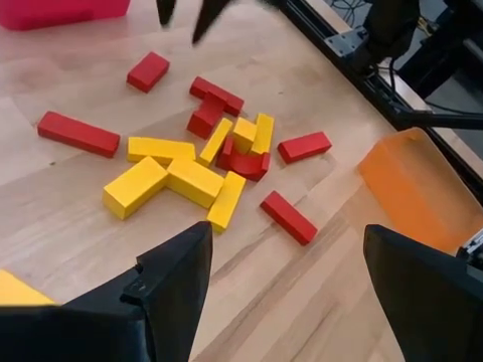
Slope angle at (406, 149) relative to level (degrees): 6
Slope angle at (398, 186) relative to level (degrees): 90
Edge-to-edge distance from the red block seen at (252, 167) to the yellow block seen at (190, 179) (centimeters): 4.2
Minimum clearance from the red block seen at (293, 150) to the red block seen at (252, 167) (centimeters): 3.7
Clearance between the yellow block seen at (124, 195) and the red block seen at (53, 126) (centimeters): 3.2
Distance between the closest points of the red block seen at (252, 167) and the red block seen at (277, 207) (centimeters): 2.5
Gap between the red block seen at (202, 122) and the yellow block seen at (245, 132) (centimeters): 2.3
